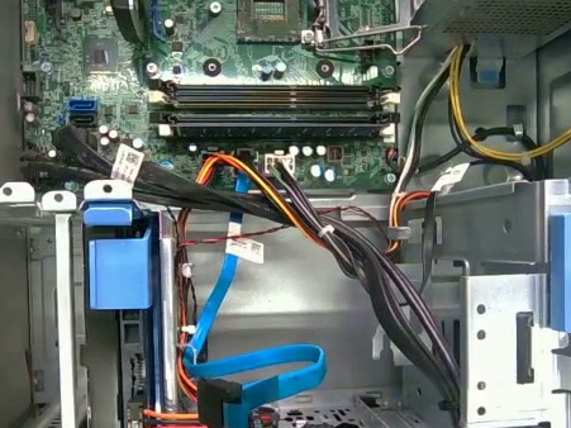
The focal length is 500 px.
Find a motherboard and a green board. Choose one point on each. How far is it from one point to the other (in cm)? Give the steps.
Motherboard: pixel (185, 52), depth: about 32.7 cm
Green board: pixel (63, 39), depth: about 31.8 cm
Gap in the image plane: about 7.7 cm
Depth gap = 32.7 - 31.8 = 0.9 cm
Total distance = sqrt(gap in the image plane^2 + depth gap^2) = sqrt(7.7^2 + 0.9^2) = 7.8 cm
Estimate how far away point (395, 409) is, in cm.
34.5
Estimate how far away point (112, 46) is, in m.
0.322
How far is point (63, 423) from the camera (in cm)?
19.0
